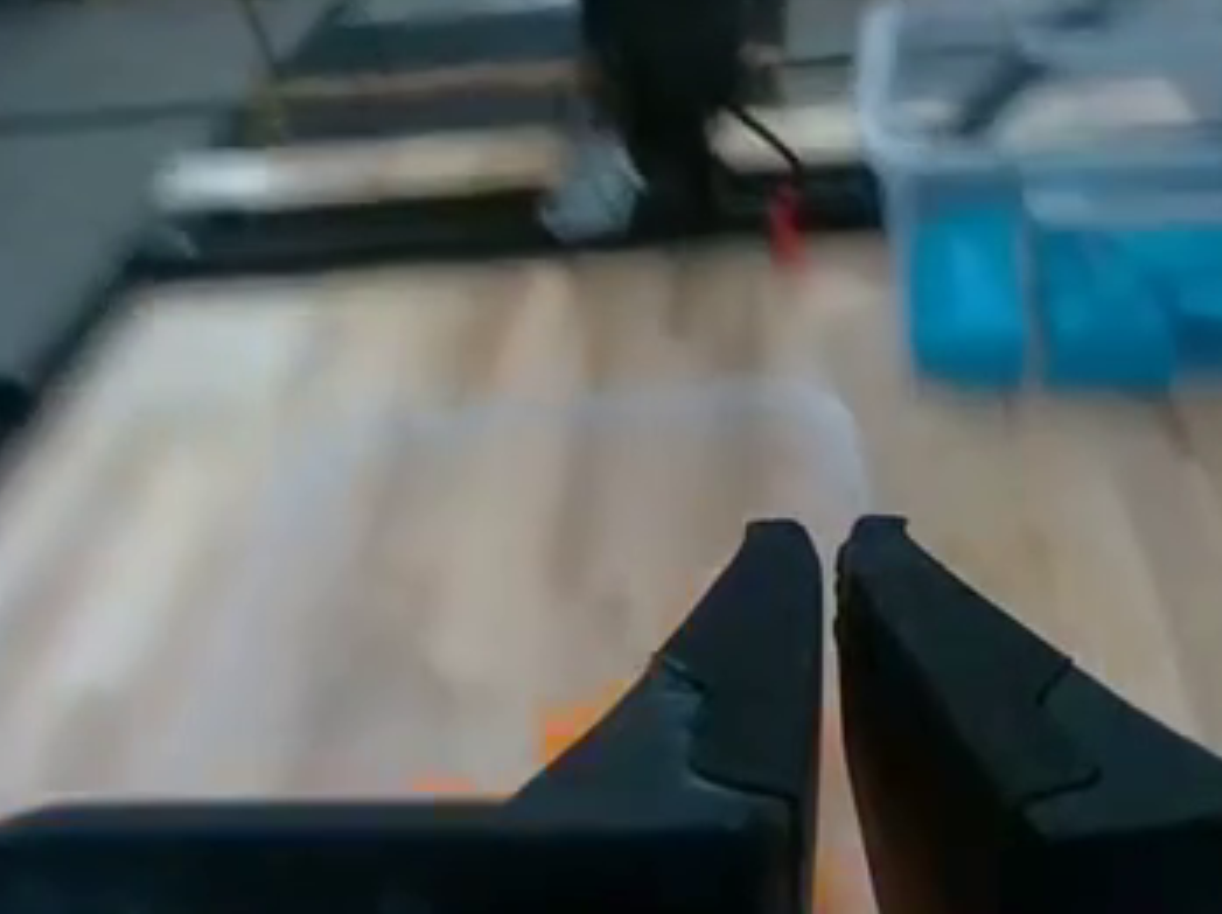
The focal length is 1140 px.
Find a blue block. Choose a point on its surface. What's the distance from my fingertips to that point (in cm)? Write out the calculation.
Where the fingertips would meet: pixel (829, 566), depth ≈ 11.0 cm
Blue block: pixel (968, 246), depth ≈ 55.5 cm
Ahead = object depth − fingertip depth = 55.5 − 11.0 = 44.5 cm
Right of the fingertips ≈ 10.9 cm
Down from the fingertips ≈ -7.9 cm
Distance = √(ahead² + right² + down²) = √(44.5² + 10.9² + (-7.9)²) = 46.5 cm
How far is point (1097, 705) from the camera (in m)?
0.07
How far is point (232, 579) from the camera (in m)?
0.53
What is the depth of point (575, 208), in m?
0.74
